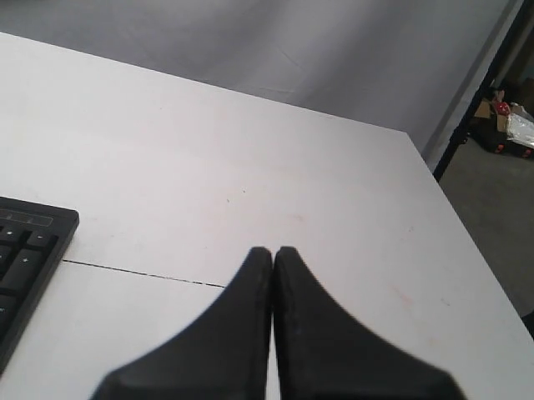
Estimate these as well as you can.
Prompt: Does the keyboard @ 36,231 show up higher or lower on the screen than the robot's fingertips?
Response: higher

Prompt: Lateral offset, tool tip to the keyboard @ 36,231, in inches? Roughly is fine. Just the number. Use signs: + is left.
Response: 7

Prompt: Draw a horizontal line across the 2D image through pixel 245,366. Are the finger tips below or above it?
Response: above

